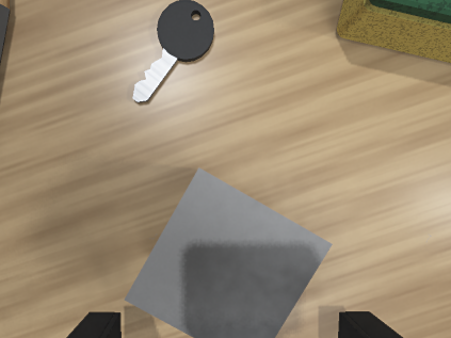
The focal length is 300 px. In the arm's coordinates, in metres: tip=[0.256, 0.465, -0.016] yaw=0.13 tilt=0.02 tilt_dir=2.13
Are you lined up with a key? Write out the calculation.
Key: pixel (177, 43)
Where the gripper would land: (224, 294)
Offset right in the picture ~ -0.020 m
Offset up in the picture ~ 0.107 m
Picture right, in the arm's axes = (cos(yaw), sin(yaw)) = (cos(0.13), sin(0.13)) = (0.992, 0.130)
Picture up, in the arm's axes = (-sin(yaw), cos(yaw)) = (-0.130, 0.992)
Move = offset right * picture right + offset up * picture up = -0.020 * (0.992, 0.130) + 0.107 * (-0.130, 0.992) = (-0.034, 0.104) m
New position = tip + move = (0.256, 0.465) + (-0.034, 0.104) = (0.222, 0.569) m
Distance to move = sqrt((-0.034)**2 + 0.104**2) = 0.109 m
Lined up (within 0.02 m)? 0.109 >= 0.02, so no
